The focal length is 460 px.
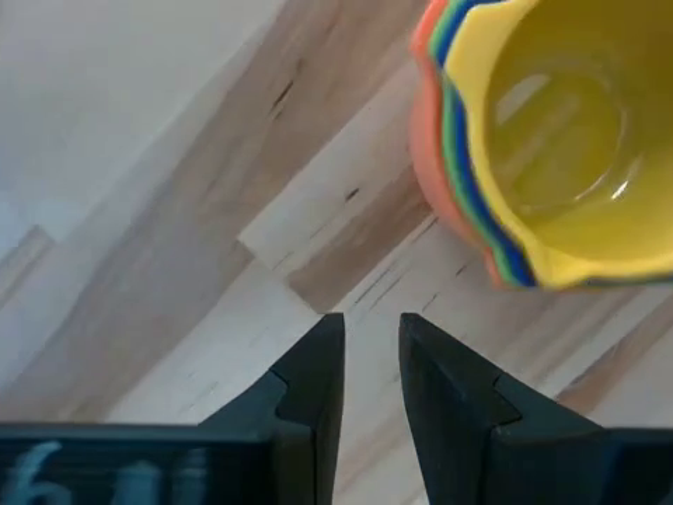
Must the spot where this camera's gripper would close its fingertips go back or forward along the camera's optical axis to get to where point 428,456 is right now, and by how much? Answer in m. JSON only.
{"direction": "back", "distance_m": 0.026}

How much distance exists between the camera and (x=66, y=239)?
166mm

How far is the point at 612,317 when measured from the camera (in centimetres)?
17.4

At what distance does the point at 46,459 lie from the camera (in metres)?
0.035

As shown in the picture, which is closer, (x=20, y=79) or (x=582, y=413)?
(x=20, y=79)

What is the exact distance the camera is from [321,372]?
0.073 metres

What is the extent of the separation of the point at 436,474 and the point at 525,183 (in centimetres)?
11.6

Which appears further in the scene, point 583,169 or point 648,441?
point 583,169

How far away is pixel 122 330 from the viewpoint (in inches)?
6.77

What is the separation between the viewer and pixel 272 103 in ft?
0.524

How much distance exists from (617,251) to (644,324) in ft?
0.275

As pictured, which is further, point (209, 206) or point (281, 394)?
point (209, 206)

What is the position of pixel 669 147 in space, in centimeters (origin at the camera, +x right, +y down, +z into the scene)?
(9.2, -2.9, 12.4)

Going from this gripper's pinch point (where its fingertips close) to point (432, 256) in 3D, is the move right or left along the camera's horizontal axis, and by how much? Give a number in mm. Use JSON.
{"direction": "right", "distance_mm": 26}

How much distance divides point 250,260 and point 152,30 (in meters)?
0.086

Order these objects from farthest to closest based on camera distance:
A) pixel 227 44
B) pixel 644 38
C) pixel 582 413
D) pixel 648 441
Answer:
pixel 582 413, pixel 227 44, pixel 644 38, pixel 648 441

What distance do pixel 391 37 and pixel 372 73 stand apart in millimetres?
14

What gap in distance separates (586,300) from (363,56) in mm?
123

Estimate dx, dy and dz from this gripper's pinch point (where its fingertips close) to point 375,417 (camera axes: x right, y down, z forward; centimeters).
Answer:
(0.5, 4.5, 7.0)

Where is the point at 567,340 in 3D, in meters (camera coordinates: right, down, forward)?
(0.090, 0.034, 0.176)

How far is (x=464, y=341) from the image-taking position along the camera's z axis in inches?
6.89

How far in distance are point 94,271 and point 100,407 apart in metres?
0.055

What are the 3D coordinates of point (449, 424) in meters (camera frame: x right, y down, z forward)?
(0.018, 0.028, 0.072)

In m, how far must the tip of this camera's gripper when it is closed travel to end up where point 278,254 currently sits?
0.069

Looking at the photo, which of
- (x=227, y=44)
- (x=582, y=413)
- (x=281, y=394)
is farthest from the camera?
(x=582, y=413)

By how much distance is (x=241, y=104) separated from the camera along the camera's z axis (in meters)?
0.160

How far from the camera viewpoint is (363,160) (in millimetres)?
163
